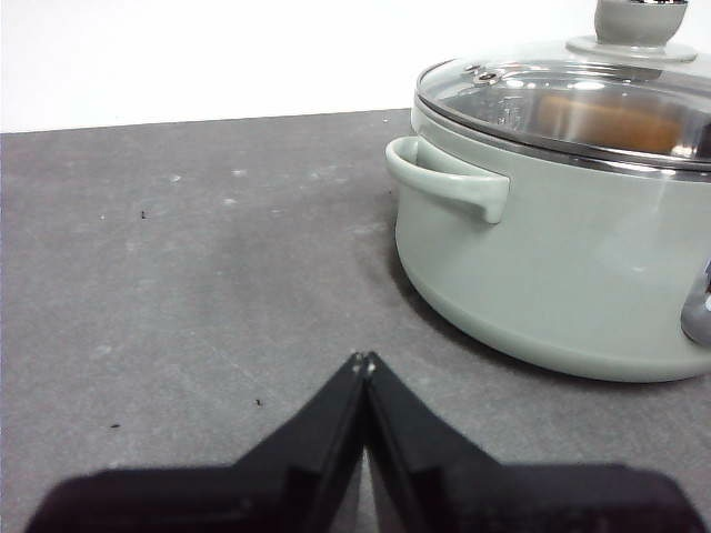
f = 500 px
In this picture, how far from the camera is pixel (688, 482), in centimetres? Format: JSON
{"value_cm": 24.1}
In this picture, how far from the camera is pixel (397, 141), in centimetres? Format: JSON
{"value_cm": 27.8}
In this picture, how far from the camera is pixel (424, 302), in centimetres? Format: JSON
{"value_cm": 35.6}
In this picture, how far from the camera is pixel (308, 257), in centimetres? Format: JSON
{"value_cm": 40.4}
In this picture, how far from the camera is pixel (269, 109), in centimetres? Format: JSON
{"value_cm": 73.2}
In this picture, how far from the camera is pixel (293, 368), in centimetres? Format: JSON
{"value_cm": 29.9}
